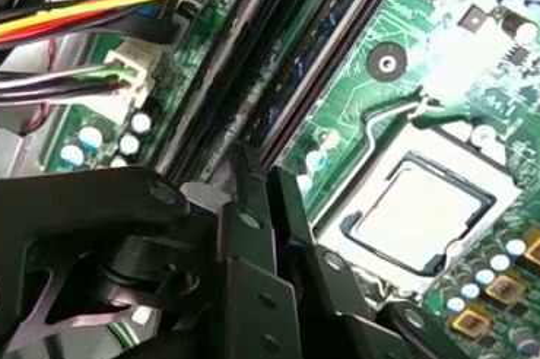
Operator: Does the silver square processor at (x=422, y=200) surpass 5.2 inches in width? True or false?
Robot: False.
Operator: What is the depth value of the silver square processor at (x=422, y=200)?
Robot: 7.5 inches, roughly.
